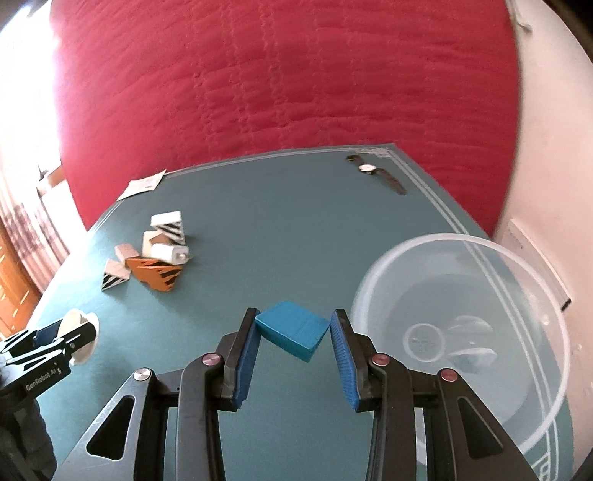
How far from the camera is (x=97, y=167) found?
0.587 meters

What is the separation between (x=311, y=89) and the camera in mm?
495

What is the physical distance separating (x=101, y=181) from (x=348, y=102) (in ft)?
2.745

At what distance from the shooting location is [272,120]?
0.545m

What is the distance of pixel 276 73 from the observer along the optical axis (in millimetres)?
471

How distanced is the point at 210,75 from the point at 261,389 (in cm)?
65.0

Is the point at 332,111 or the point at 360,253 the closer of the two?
the point at 360,253

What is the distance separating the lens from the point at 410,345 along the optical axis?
0.165 metres

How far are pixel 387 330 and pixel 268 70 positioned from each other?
0.587m

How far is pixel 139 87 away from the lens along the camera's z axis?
46.1 cm

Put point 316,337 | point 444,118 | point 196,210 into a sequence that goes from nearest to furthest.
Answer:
point 316,337 < point 196,210 < point 444,118

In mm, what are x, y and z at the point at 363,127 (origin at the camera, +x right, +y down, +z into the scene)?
(171, -291, 542)

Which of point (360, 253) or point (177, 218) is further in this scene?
point (177, 218)

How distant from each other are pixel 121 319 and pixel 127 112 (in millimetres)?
631

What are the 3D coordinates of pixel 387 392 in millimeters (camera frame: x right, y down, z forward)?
(29, 46, 58)

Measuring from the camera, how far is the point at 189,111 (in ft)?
1.712

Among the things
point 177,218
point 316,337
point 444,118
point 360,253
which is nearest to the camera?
point 316,337

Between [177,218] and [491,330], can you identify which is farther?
[177,218]

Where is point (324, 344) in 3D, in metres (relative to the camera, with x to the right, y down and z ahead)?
(0.023, 0.085, 0.181)

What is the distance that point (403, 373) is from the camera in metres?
0.066

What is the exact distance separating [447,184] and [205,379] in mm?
763

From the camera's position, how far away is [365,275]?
0.234 meters

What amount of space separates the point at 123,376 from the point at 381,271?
0.878ft
